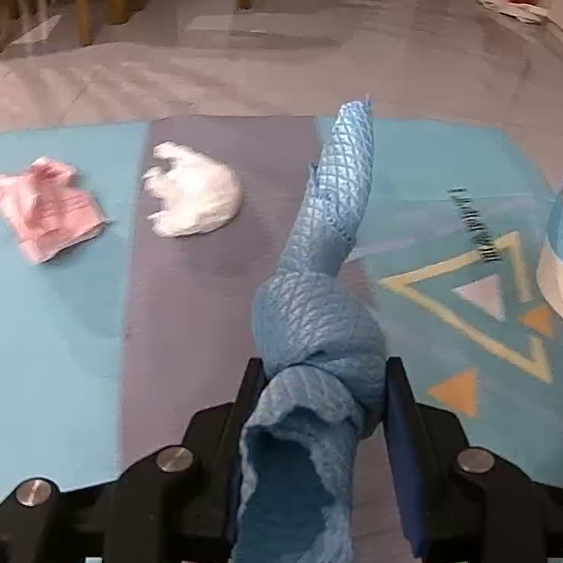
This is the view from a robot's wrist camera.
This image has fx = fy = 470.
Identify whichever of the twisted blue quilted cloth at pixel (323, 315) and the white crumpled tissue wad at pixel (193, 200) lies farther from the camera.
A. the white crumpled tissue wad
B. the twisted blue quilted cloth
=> A. the white crumpled tissue wad
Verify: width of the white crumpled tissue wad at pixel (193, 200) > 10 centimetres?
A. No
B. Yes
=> A. No
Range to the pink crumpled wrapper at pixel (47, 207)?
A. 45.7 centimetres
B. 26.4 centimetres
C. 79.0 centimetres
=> B. 26.4 centimetres
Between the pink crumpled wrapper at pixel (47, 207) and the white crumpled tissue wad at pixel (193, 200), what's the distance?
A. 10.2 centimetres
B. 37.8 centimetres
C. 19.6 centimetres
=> A. 10.2 centimetres
